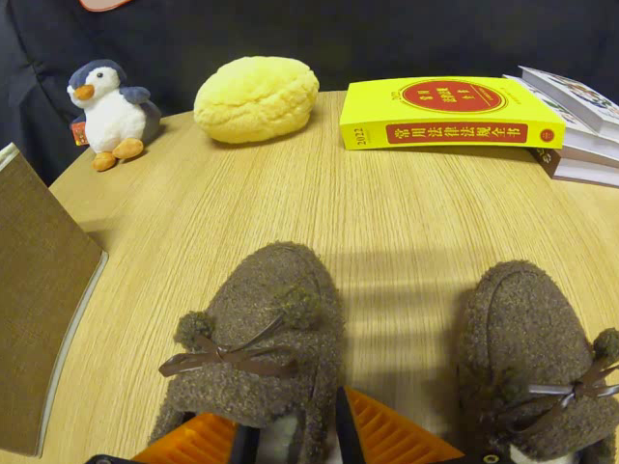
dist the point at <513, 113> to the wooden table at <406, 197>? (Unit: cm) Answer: Around 18.5 centimetres.
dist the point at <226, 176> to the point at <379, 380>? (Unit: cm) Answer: Around 30.1 centimetres.
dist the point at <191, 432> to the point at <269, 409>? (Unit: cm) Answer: Around 3.2 centimetres.
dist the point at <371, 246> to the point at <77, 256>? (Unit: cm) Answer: Around 27.4 centimetres.
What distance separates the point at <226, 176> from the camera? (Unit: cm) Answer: Around 36.5 centimetres.
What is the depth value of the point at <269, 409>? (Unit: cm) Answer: Around 10.2 centimetres.
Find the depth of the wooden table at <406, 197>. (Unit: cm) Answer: Around 28.8 centimetres.
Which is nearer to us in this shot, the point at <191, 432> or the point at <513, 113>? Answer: The point at <191, 432>.
